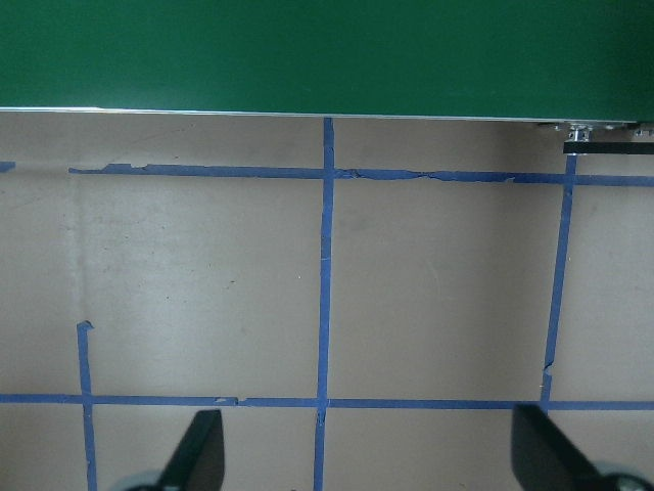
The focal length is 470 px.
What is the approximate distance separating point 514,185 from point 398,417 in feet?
0.88

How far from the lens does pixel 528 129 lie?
45.8 centimetres

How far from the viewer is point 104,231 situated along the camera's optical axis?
46.5 centimetres

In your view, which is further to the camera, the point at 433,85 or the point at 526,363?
the point at 526,363

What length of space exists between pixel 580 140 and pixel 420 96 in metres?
0.16

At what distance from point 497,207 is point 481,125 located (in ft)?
0.27

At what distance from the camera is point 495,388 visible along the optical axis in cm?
50.2

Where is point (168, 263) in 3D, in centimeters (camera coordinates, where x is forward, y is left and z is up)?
(47.1, 16.3, -1.8)

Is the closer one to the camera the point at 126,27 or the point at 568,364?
the point at 126,27

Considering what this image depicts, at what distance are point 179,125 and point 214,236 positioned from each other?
0.11 metres

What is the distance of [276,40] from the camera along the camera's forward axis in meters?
0.37

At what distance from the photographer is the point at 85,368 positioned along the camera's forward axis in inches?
19.21

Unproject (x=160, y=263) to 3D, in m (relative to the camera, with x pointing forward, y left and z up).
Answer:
(0.471, 0.170, -0.018)

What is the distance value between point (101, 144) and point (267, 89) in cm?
18.5

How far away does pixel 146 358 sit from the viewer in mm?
488

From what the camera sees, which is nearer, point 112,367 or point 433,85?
point 433,85

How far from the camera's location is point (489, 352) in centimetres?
49.5

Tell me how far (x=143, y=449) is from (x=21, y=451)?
13.0cm

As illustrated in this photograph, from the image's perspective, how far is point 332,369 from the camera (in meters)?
0.49

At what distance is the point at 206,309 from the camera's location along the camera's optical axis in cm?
48.0

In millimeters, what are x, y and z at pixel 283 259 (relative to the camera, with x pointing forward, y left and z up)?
(474, 48, -14)
